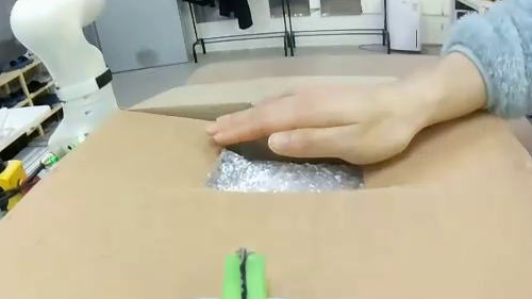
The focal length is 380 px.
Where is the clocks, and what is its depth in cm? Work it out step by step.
Location: (284, 172)
Edges: (216, 170), (362, 178)
Span in the image = sqrt((362 - 216)**2 + (178 - 170)**2) = 146 px
Physical span ~ 10.0 cm
Distance = focal length * physical span / span in the image = 380 * 10.0 / 146 = 26.0 cm
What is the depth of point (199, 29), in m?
3.95
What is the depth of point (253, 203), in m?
0.20
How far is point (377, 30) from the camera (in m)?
3.51
